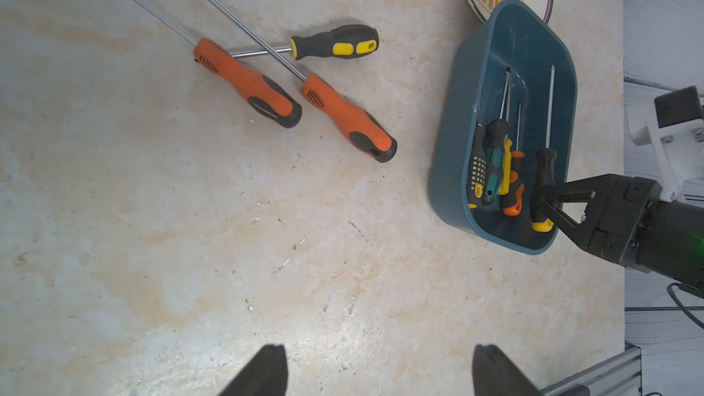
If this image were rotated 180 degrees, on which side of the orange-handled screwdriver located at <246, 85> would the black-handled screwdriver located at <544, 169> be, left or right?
Left

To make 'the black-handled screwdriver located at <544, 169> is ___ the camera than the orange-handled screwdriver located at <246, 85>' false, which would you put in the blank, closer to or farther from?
Closer to

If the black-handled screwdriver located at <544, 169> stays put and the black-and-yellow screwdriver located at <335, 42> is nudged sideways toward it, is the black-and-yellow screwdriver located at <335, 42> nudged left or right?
Right

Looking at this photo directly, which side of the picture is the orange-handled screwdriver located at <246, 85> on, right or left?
Left

